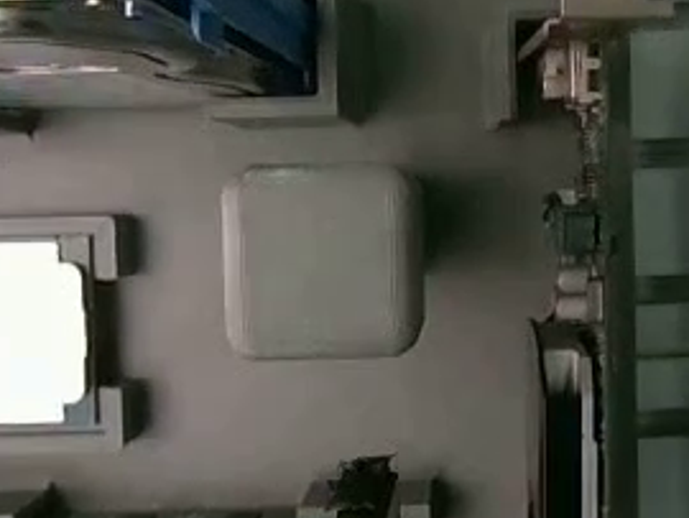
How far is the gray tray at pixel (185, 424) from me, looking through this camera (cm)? 30.0 centimetres
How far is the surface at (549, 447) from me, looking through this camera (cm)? 21.2 centimetres
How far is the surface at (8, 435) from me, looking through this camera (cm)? 29.5 centimetres
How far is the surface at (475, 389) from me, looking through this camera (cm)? 29.0 centimetres
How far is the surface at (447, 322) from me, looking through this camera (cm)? 28.9 centimetres
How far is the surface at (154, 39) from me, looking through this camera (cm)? 16.4 centimetres
